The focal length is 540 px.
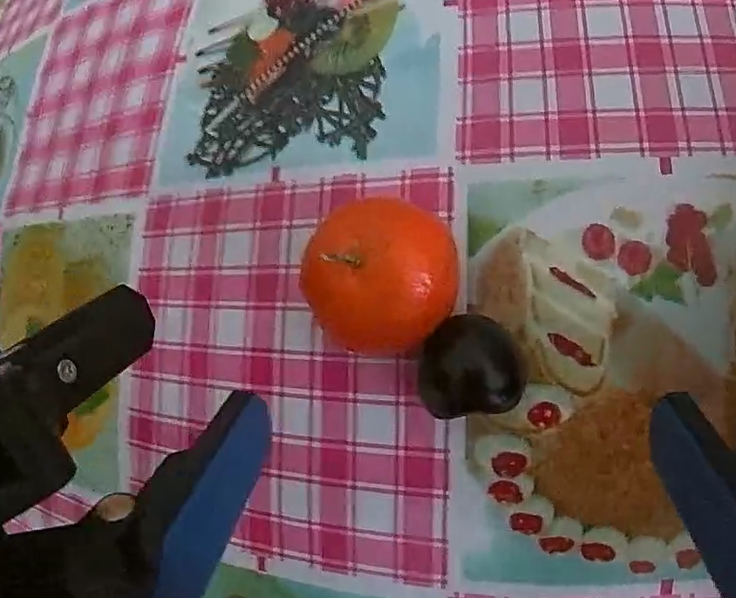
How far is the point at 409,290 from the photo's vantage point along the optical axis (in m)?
0.122

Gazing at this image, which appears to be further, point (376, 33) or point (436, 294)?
point (376, 33)

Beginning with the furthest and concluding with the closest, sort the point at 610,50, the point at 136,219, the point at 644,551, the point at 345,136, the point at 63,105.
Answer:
the point at 63,105
the point at 136,219
the point at 345,136
the point at 610,50
the point at 644,551

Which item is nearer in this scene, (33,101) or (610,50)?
(610,50)

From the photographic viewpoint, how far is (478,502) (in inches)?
5.45

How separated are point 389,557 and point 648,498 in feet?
0.247

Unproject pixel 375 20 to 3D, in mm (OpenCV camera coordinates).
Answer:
(0, -98, 172)

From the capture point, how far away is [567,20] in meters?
0.145

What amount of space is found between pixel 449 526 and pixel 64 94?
0.272 meters

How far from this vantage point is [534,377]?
0.138m

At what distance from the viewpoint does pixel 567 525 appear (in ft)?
0.420

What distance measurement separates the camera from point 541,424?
0.444 ft

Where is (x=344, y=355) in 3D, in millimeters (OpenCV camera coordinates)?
(-7, 17, 159)

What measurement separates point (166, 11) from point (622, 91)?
205 millimetres

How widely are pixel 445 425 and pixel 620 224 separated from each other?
7.4 centimetres

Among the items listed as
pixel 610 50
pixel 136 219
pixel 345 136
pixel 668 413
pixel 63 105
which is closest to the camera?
pixel 668 413

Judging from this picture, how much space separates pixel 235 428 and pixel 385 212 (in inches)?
2.42

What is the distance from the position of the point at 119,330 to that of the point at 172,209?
8.2 centimetres

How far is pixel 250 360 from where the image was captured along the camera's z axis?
0.171m

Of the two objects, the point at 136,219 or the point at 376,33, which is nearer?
the point at 376,33

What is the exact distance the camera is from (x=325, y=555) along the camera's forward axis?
0.153 meters

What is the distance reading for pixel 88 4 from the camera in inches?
9.78

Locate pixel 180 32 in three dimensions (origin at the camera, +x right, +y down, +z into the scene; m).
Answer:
(-0.089, -0.116, 0.210)
